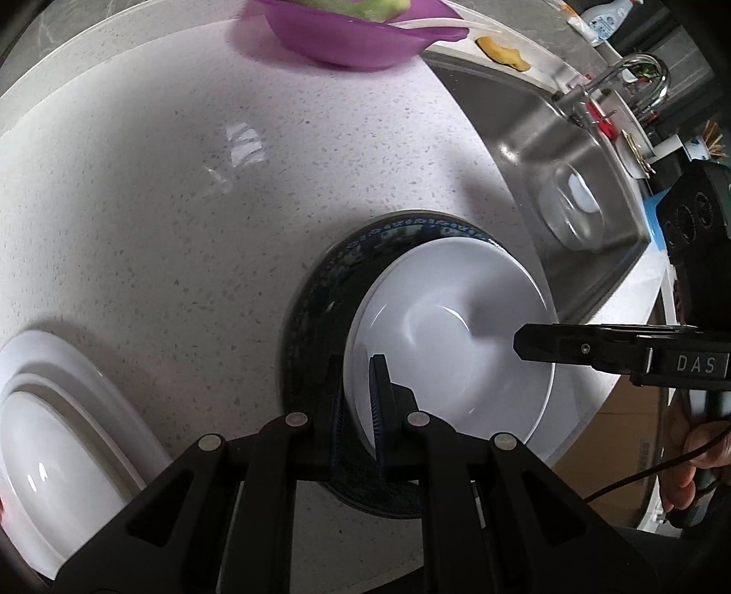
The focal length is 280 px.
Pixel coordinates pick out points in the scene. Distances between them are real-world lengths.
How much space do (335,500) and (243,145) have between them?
0.999 ft

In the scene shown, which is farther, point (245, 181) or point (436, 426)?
point (245, 181)

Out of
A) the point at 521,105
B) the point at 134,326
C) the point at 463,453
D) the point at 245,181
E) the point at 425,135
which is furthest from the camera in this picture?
the point at 521,105

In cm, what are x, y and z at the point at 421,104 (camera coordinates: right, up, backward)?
(7.5, 23.5, -28.1)

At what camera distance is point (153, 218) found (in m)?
0.171

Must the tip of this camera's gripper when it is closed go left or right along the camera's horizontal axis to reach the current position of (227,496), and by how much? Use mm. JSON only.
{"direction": "left", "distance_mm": 36}

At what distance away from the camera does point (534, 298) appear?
0.486 ft

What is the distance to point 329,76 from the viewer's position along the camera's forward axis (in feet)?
0.814

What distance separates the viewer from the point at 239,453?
0.065 m

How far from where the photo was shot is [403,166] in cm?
25.1

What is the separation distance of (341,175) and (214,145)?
11.8 centimetres

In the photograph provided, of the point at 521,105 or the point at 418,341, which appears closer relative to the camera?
the point at 418,341

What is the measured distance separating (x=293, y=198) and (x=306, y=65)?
7.75 inches

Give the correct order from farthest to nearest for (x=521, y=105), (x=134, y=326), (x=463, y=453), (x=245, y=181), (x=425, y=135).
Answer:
(x=521, y=105), (x=425, y=135), (x=245, y=181), (x=134, y=326), (x=463, y=453)

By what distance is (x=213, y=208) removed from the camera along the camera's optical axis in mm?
189

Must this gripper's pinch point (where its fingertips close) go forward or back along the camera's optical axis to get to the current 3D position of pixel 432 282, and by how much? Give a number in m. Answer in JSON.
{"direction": "forward", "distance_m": 0.028}

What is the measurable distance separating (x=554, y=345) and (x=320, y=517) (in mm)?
207

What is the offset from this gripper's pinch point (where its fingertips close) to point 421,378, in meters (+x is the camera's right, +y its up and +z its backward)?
(0.039, -0.016, -0.036)

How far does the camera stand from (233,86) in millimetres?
210

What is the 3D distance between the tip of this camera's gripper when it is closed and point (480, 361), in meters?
0.089

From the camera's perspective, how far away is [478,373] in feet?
0.553

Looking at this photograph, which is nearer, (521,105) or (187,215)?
(187,215)

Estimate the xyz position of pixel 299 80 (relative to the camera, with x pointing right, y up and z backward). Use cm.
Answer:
(-6.6, 23.5, -23.5)

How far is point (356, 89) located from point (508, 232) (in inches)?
9.26

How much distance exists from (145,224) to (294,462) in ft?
0.687

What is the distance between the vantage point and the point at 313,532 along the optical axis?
0.165m

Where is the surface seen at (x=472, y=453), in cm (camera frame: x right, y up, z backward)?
(3.2, -4.4, -6.6)
